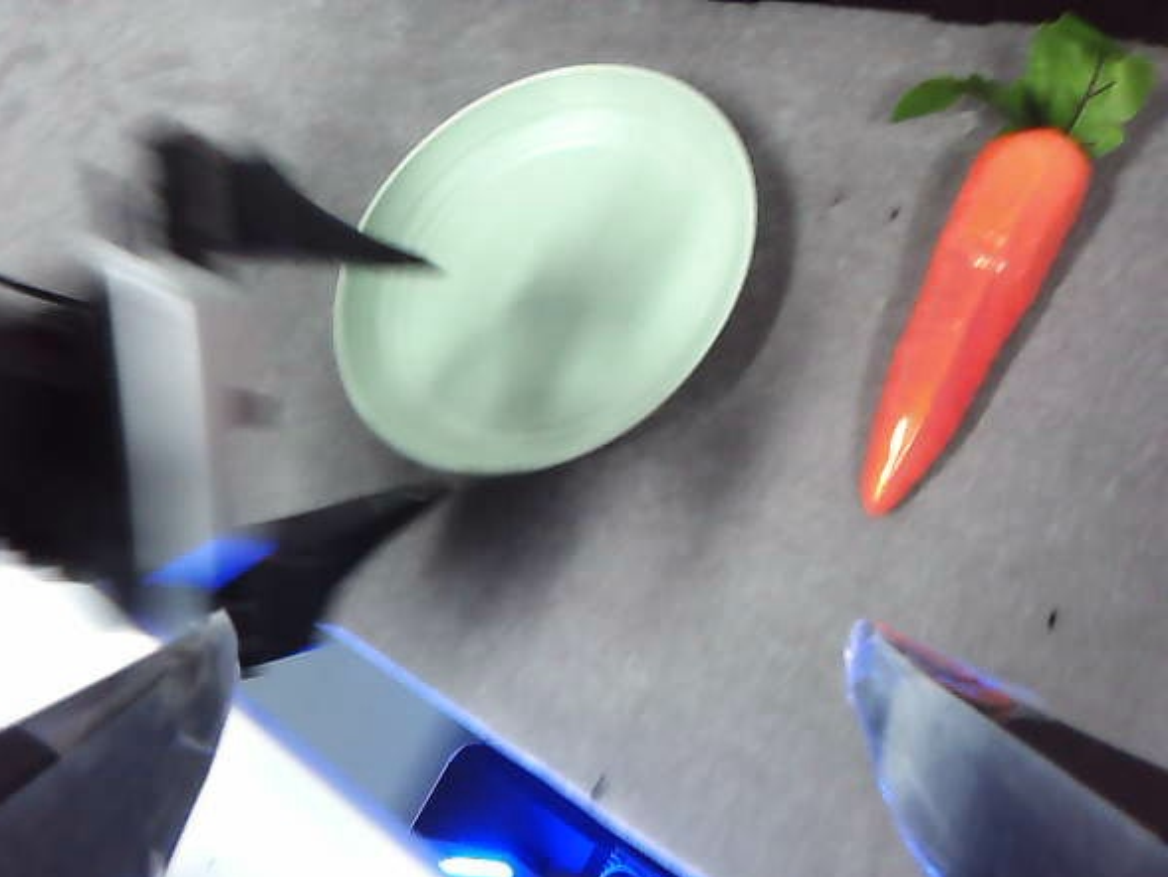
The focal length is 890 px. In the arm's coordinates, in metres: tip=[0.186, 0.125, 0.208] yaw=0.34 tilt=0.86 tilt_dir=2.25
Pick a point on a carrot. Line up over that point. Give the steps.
Carrot: pixel (1020, 199)
Where the gripper would land: (758, 782)
Offset right in the picture ~ 0.110 m
Offset up in the picture ~ 0.177 m
Picture right, in the arm's axes = (cos(yaw), sin(yaw)) = (cos(0.34), sin(0.34)) = (0.943, 0.333)
Picture up, in the arm's axes = (-sin(yaw), cos(yaw)) = (-0.333, 0.943)
Move = offset right * picture right + offset up * picture up = 0.110 * (0.943, 0.333) + 0.177 * (-0.333, 0.943) = (0.045, 0.204) m
Goal = tip + move = (0.186, 0.125) + (0.045, 0.204) = (0.231, 0.329) m
Distance to move = sqrt(0.045**2 + 0.204**2) = 0.209 m
Lined up before moving (within 0.02 m)? 0.209 >= 0.02, so no
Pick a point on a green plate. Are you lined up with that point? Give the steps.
Green plate: pixel (580, 207)
Where the gripper would land: (758, 782)
Offset right in the picture ~ -0.058 m
Offset up in the picture ~ 0.256 m
Picture right, in the arm's axes = (cos(yaw), sin(yaw)) = (cos(0.34), sin(0.34)) = (0.943, 0.333)
Picture up, in the arm's axes = (-sin(yaw), cos(yaw)) = (-0.333, 0.943)
Move = offset right * picture right + offset up * picture up = -0.058 * (0.943, 0.333) + 0.256 * (-0.333, 0.943) = (-0.140, 0.222) m
Goal = tip + move = (0.186, 0.125) + (-0.140, 0.222) = (0.046, 0.347) m
Distance to move = sqrt((-0.140)**2 + 0.222**2) = 0.262 m
Lined up (within 0.02 m)? 0.262 >= 0.02, so no
